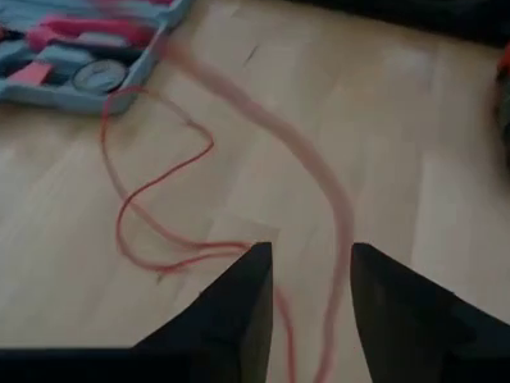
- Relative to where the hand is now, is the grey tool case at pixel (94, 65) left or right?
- Left.
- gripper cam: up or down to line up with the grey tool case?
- Up.
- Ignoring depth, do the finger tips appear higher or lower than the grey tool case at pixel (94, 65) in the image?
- Lower.
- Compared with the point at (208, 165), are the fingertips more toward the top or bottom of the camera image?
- Bottom.
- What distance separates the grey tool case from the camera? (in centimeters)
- 34.3 cm.
